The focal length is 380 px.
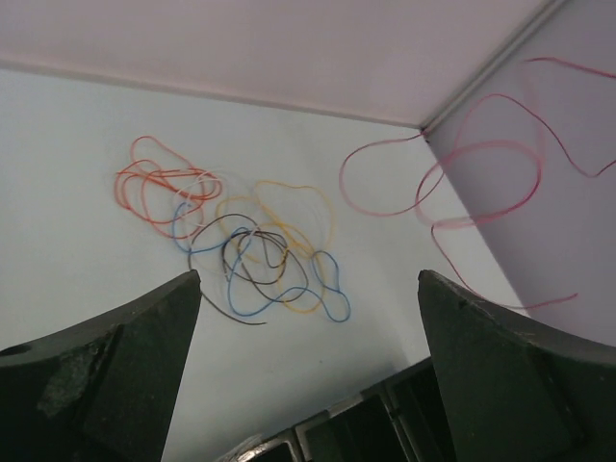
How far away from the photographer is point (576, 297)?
772 mm

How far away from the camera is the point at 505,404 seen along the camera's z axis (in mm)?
82

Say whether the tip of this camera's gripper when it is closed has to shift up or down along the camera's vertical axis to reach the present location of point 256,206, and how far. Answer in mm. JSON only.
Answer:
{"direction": "up", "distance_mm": 58}

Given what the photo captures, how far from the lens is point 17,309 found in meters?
0.35

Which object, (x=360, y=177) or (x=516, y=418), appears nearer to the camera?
(x=516, y=418)

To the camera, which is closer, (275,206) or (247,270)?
(247,270)

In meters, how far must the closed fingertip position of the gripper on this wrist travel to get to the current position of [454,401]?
0.07

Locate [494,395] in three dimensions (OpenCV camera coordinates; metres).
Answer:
(0.043, 0.038, 0.088)

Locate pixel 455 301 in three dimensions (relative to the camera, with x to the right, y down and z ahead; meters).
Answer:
(0.042, 0.020, 0.110)

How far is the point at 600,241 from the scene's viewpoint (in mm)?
733

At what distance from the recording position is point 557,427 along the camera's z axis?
66 mm

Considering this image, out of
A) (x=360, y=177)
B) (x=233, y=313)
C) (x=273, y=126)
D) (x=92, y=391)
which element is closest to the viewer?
(x=92, y=391)

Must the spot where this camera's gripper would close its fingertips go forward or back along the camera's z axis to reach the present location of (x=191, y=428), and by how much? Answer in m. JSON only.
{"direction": "forward", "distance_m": 0.218}

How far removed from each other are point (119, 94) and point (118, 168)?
0.441 ft

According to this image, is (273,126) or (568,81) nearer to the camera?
(273,126)

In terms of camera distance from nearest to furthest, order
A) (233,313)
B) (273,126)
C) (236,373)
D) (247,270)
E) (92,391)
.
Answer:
(92,391) < (236,373) < (233,313) < (247,270) < (273,126)

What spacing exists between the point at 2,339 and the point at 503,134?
955 millimetres

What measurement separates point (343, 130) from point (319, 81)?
109 mm

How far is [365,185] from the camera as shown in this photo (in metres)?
0.72

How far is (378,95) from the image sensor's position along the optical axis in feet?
2.73

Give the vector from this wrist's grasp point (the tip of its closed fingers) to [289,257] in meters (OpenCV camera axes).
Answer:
(-0.030, 0.016, 0.389)

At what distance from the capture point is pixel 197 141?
1.844ft

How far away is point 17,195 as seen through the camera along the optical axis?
0.40m

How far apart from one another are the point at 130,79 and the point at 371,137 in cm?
48.0

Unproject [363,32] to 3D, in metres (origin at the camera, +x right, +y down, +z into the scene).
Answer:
(0.092, -0.357, 0.660)

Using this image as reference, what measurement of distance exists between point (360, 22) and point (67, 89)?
466mm

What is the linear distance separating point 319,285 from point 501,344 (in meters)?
0.46
